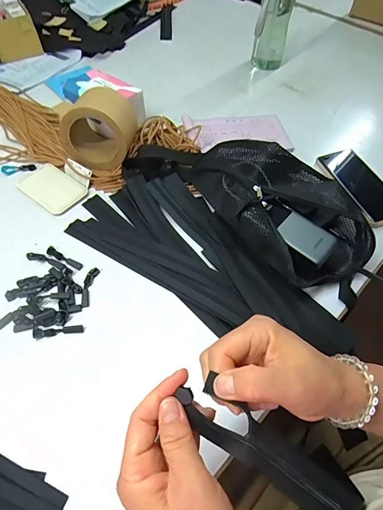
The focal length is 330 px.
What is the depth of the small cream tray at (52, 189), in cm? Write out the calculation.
Endpoints: (31, 173), (75, 205)
Actual size: about 8.6 cm
Size in the image = sqrt((75 - 31)^2 + (205 - 173)^2) = 54 px
Distance = focal length * actual size / size in the image = 330 * 8.6 / 54 = 52.6 cm
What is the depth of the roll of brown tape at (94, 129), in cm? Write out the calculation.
Endpoints: (98, 86), (98, 170)
Actual size: about 13.5 cm
Size in the image = 170 - 86 = 84 px
Distance = focal length * actual size / size in the image = 330 * 13.5 / 84 = 53.0 cm
